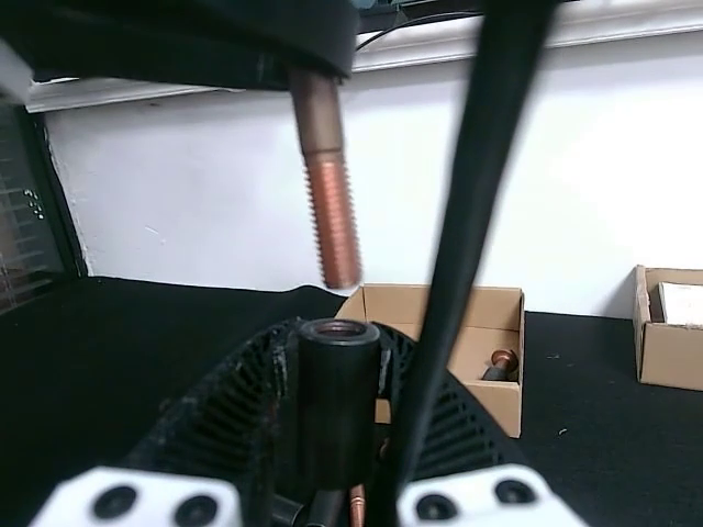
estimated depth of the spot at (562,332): 451 mm
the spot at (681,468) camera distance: 288 mm
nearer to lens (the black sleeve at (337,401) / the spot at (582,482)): The black sleeve at (337,401)
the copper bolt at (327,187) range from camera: 110 mm
